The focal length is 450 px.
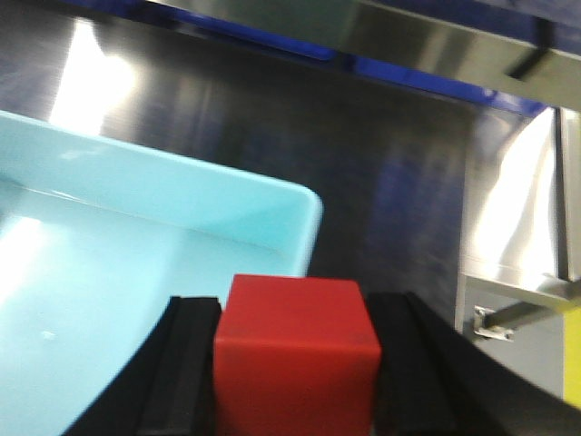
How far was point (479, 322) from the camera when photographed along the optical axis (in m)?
1.177

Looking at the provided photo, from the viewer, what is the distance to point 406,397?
77 mm

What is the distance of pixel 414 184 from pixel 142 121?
0.861 feet

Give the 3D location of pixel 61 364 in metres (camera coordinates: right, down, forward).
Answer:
(-0.162, 0.115, 0.320)

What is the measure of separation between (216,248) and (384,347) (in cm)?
29.1

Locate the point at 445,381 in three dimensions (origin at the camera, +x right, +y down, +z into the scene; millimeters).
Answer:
(28, 32, 81)

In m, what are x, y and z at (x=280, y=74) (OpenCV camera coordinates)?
(-0.010, -0.132, 0.465)

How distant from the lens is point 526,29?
1.266 ft

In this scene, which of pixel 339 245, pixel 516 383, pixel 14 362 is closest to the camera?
pixel 516 383

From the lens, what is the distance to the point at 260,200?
0.311 m

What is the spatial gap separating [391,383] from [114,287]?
0.308 meters

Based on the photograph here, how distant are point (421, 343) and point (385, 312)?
13mm

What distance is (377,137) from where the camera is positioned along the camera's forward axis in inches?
17.39

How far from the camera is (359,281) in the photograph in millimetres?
374

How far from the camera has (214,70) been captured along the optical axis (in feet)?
1.509

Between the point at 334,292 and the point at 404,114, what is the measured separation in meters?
0.379

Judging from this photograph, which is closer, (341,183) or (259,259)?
(259,259)

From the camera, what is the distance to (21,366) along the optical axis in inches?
12.47

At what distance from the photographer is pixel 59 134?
29.9cm

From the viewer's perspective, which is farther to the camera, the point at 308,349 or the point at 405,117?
the point at 405,117

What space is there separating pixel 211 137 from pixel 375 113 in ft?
0.542

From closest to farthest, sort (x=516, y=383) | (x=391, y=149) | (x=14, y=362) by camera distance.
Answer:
1. (x=516, y=383)
2. (x=14, y=362)
3. (x=391, y=149)

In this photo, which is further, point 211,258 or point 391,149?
point 391,149
